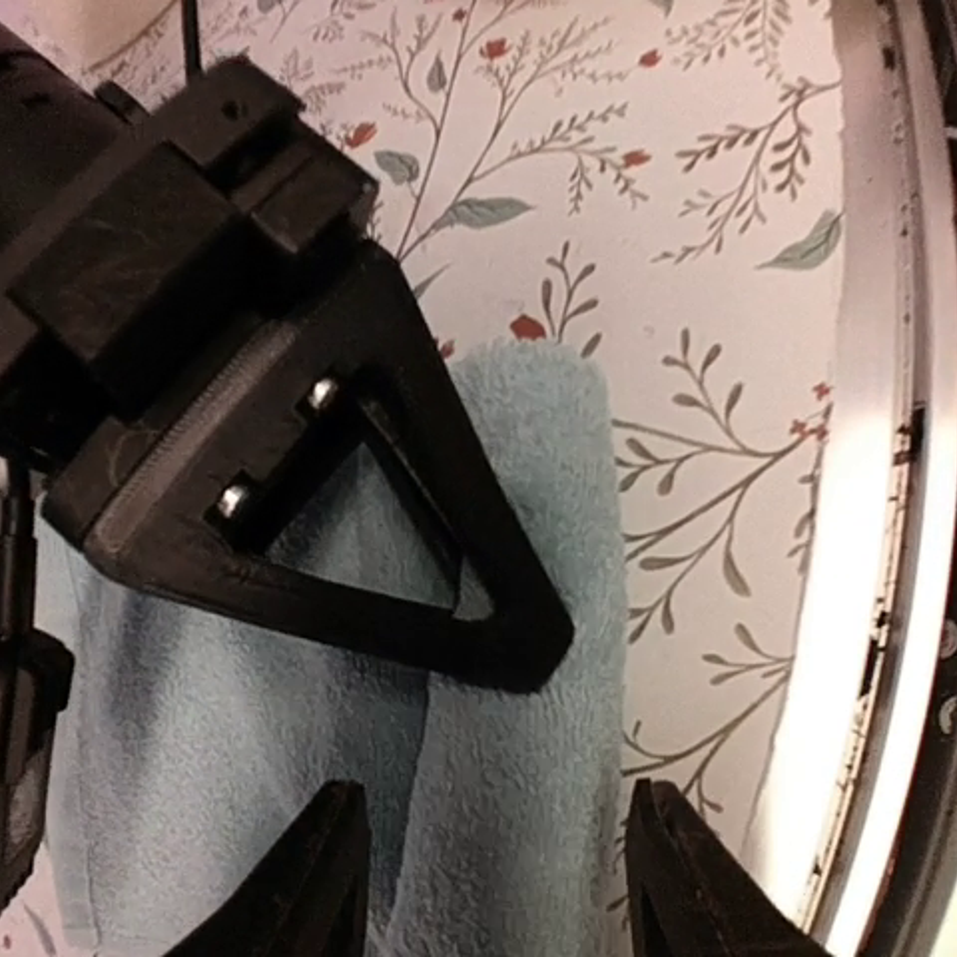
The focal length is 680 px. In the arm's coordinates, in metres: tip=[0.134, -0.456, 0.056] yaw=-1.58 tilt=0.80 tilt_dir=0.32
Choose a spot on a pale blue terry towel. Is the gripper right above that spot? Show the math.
Pale blue terry towel: pixel (204, 728)
Going straight down, the gripper lands at: (547, 783)
Offset right in the picture ≈ -0.095 m
Offset up in the picture ≈ 0.004 m
Picture right, in the arm's axes = (cos(yaw), sin(yaw)) = (cos(-1.58), sin(-1.58)) = (-0.009, -1.000)
Picture up, in the arm's axes = (-sin(yaw), cos(yaw)) = (1.000, -0.009)
Move = offset right × picture right + offset up × picture up = -0.095 × (-0.009, -1.000) + 0.004 × (1.000, -0.009) = (0.005, 0.095) m
New position = tip + move = (0.134, -0.456) + (0.005, 0.095) = (0.139, -0.361) m
Length of the move = √(0.005² + 0.095²) = 0.095 m
Lined up (within 0.02 m)? 0.095 ≥ 0.02, so no
